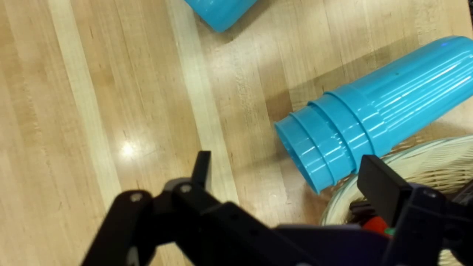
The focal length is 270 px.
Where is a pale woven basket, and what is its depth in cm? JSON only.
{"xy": [434, 164], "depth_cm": 26.5}
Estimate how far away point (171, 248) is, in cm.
32.2
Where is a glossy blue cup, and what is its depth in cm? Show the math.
Pixel: (352, 124)
Endpoints: (368, 75), (404, 139)
Size in the image = √((404 - 368)² + (139 - 75)²) = 73 px
True size ≈ 6.1 cm
Distance = focal length × true size / size in the image = 270 × 6.1 / 73 = 22.6 cm
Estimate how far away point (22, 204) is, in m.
0.336
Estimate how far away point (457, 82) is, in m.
0.217
